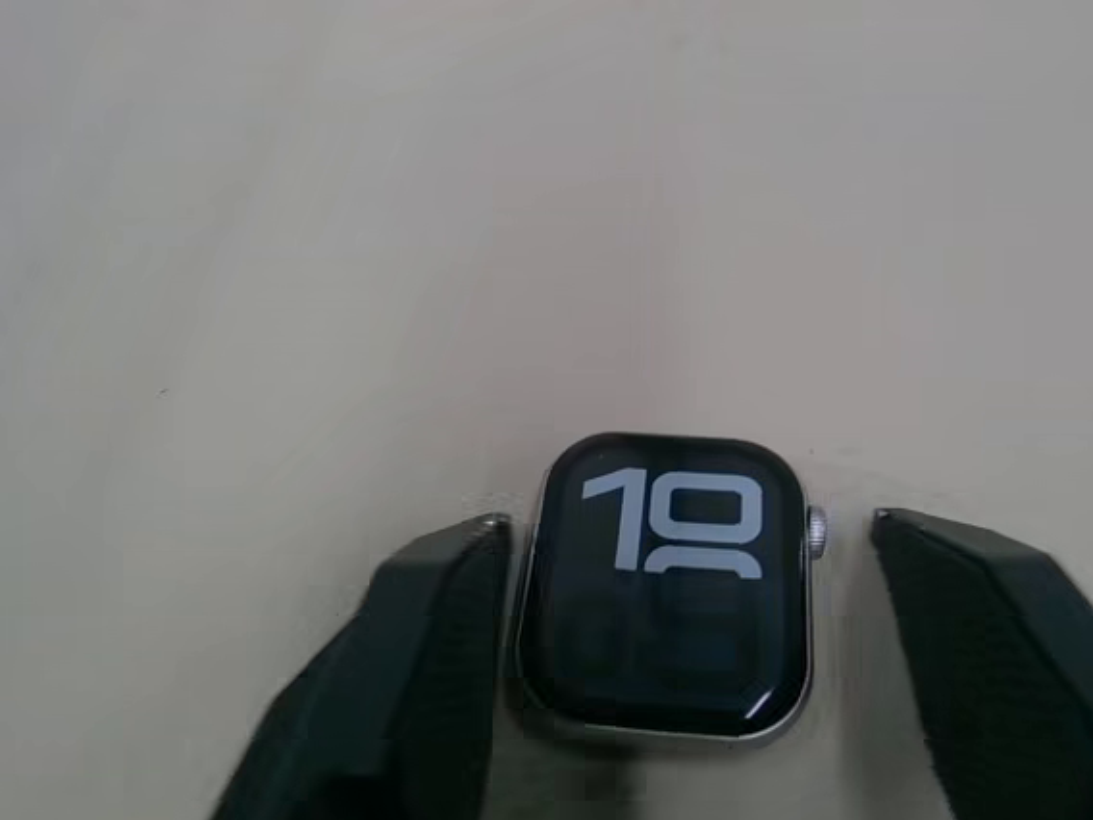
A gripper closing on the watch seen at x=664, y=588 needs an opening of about 0.036 m.
